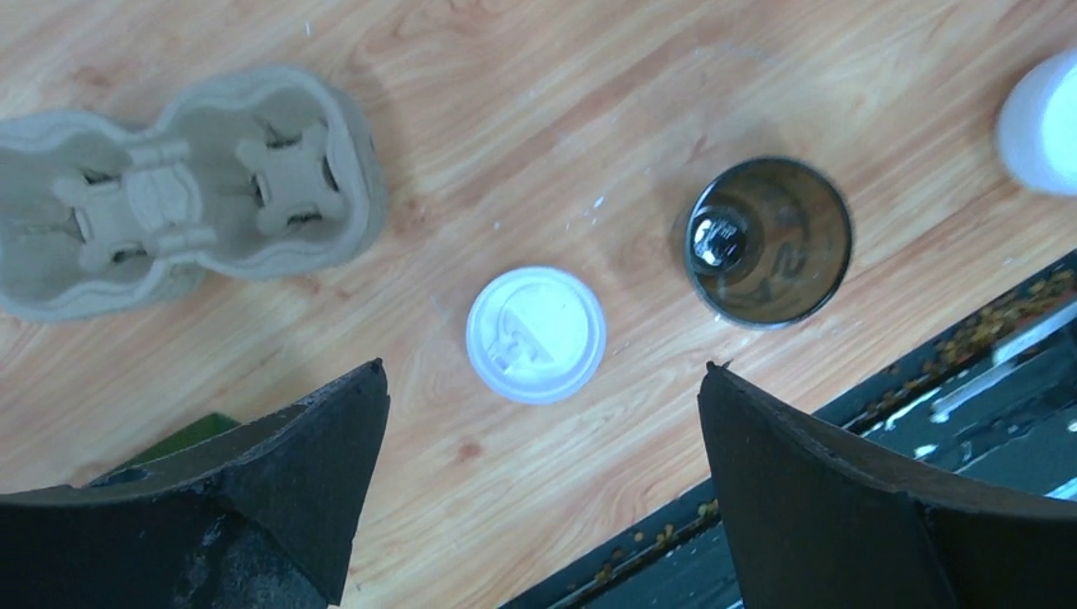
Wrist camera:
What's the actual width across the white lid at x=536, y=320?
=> About 9.3 cm.
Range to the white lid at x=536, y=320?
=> 37.6 cm, roughly.
